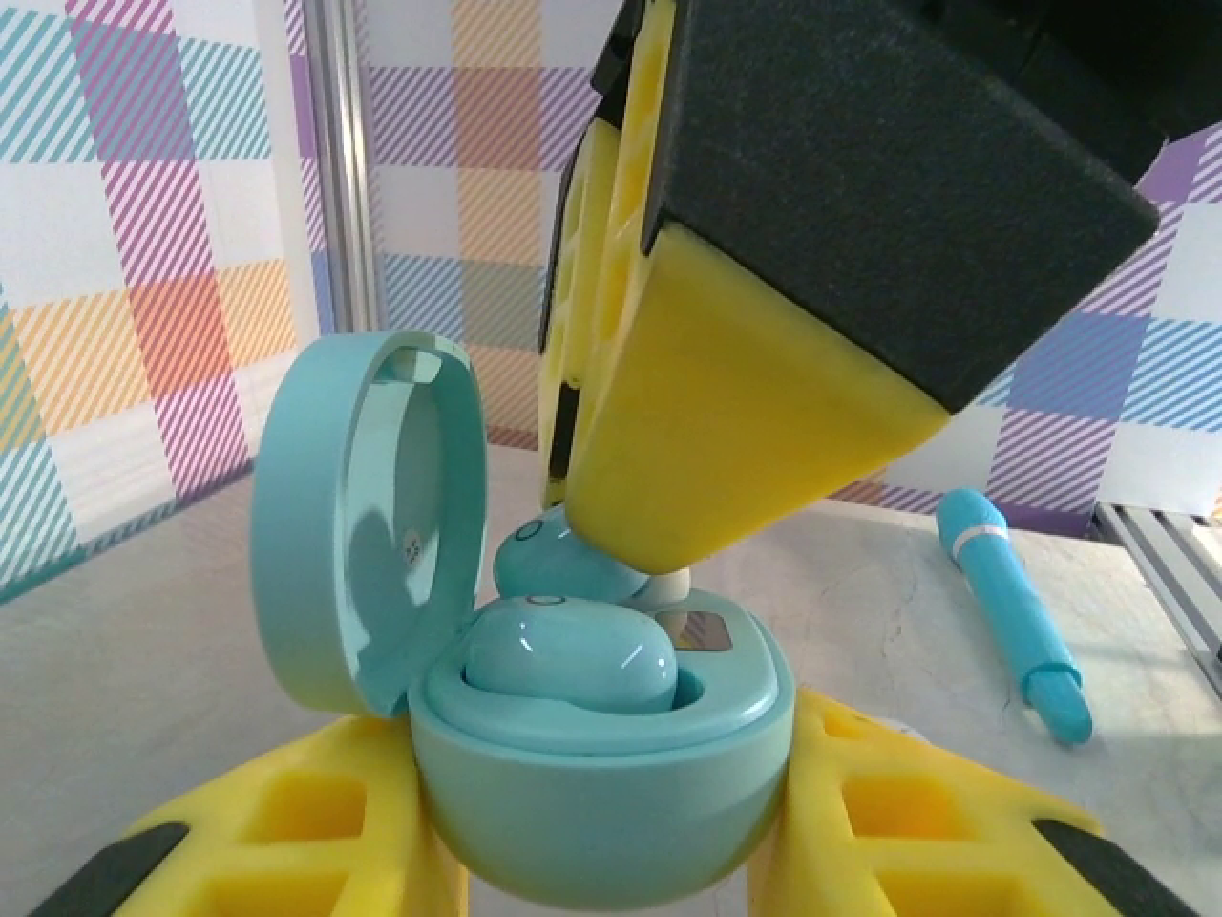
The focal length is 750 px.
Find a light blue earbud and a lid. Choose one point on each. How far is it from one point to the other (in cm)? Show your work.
Light blue earbud: at (600, 658), depth ≈ 6.8 cm
Lid: at (371, 476), depth ≈ 8.5 cm
Gap across the image ≈ 3.0 cm
Depth gap = 8.5 − 6.8 = 1.7 cm
Total distance = √(gap across the image² + depth gap²) = √(3.0² + 1.7²) = 3.4 cm
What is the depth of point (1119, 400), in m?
0.621
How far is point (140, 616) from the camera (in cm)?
46.0
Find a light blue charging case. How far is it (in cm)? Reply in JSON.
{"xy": [575, 807], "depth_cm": 5.9}
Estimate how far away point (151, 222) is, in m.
0.571
